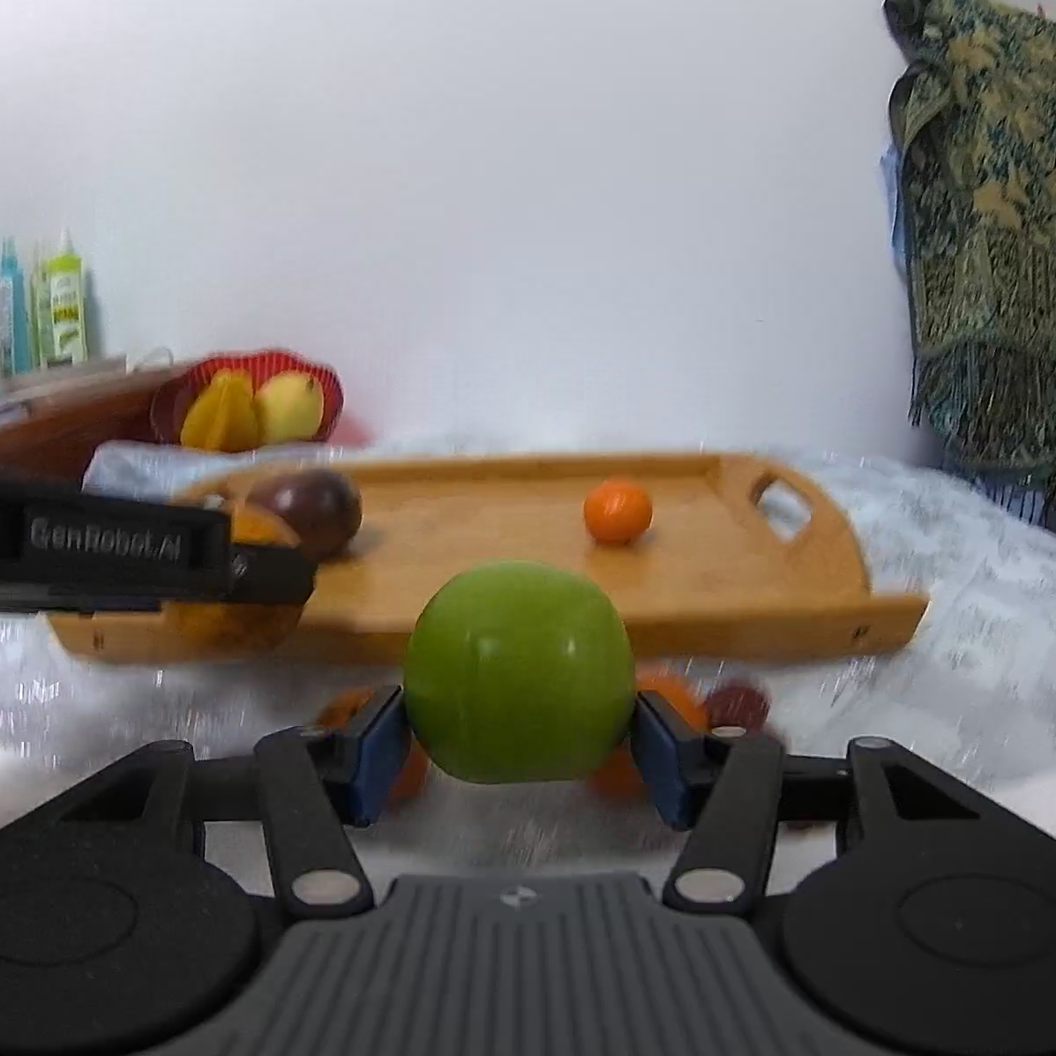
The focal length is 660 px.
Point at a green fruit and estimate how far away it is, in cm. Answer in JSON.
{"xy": [520, 677], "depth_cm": 11.2}
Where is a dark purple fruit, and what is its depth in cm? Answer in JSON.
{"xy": [315, 501], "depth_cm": 32.5}
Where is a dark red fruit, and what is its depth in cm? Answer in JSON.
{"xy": [737, 704], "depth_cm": 20.1}
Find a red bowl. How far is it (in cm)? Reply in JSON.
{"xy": [177, 393], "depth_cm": 66.5}
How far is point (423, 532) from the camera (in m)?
0.381
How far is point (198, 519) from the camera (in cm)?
12.9
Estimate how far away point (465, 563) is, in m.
0.332
